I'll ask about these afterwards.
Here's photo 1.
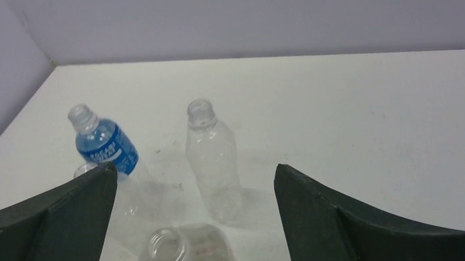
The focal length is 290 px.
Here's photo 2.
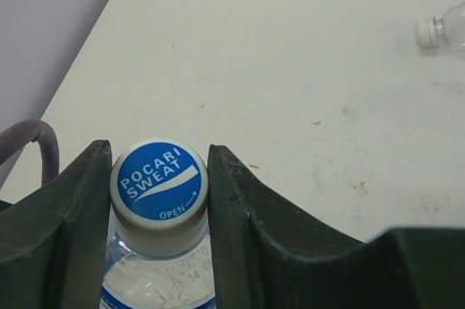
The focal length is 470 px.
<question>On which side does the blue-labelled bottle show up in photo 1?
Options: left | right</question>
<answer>left</answer>
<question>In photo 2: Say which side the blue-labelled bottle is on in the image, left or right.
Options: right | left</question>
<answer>left</answer>
